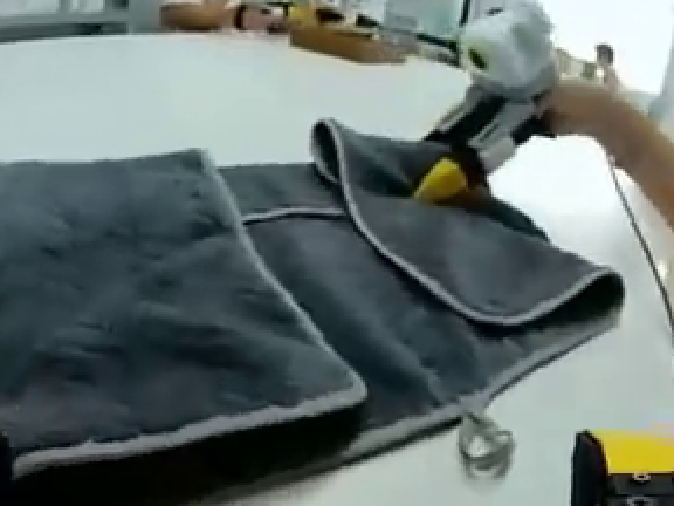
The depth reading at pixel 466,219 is 0.367 m.
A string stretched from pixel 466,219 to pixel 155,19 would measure 1.689 m.
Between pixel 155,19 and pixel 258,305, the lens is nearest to pixel 258,305.
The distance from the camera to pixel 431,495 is 0.172 m.
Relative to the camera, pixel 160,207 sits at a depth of 0.269 m.
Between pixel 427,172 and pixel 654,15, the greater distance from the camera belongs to pixel 654,15.
